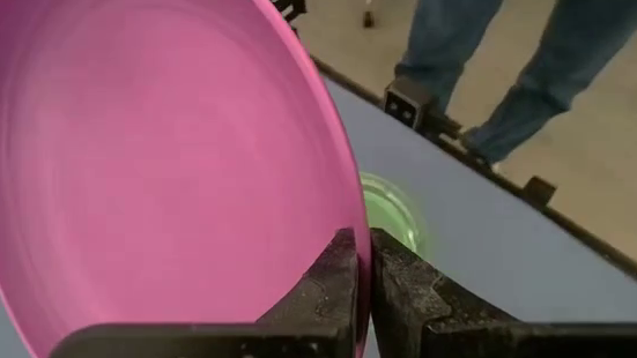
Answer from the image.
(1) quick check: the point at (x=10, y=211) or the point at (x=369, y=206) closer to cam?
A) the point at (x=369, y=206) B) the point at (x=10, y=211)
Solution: B
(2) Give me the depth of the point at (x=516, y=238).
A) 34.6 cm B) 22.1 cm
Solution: A
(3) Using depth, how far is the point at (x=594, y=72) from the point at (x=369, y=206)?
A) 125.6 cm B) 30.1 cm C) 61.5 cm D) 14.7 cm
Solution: C
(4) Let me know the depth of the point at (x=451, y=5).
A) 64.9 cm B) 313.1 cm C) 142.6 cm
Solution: A
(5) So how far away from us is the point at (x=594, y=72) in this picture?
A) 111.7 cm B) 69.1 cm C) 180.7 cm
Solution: B
